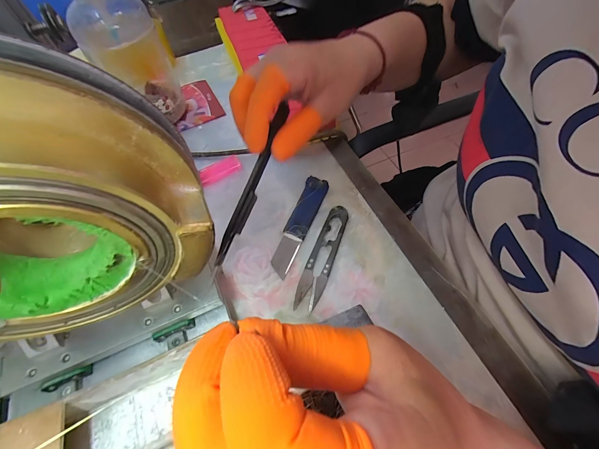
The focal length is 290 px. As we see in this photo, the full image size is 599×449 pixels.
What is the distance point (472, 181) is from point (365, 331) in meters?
0.173

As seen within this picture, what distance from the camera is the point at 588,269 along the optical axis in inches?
5.75

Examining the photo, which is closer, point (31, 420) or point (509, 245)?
point (31, 420)

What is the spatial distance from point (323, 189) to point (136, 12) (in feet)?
0.841

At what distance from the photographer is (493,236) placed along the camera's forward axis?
0.210 m

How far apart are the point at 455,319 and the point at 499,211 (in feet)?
0.290

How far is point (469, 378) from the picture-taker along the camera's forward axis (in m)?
0.201

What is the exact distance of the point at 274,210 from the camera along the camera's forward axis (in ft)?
0.949

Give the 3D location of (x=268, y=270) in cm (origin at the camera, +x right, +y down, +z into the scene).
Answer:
(-2.8, 4.1, 25.4)

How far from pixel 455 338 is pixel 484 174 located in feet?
0.400

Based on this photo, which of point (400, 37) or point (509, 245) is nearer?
point (509, 245)

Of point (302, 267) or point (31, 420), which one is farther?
point (302, 267)

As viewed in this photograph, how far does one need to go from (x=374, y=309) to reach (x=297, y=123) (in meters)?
0.155

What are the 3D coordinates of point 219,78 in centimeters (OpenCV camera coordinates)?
(-11.7, -21.2, 42.1)

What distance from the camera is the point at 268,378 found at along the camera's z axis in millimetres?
65

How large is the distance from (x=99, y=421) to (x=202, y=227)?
0.161 m

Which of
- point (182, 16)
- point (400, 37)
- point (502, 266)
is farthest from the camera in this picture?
point (182, 16)

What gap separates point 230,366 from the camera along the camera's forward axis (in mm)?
71

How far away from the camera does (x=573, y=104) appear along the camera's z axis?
0.145 meters

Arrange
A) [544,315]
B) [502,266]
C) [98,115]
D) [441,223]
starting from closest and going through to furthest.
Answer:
[98,115], [544,315], [502,266], [441,223]

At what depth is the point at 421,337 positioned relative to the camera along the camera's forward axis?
21.7cm

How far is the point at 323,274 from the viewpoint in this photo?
0.810 feet

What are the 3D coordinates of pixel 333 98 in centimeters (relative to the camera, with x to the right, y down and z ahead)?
(2.4, -9.1, 21.0)
